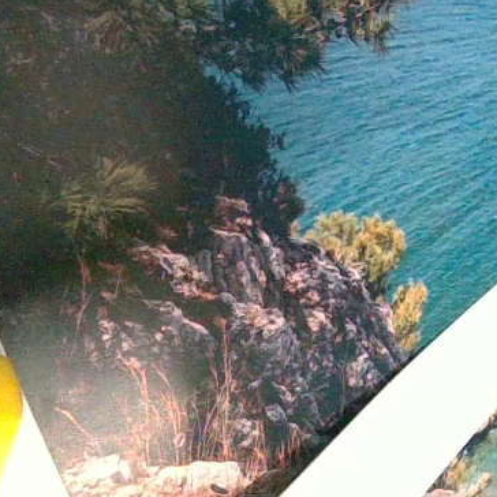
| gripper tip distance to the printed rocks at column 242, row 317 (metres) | 0.034 |
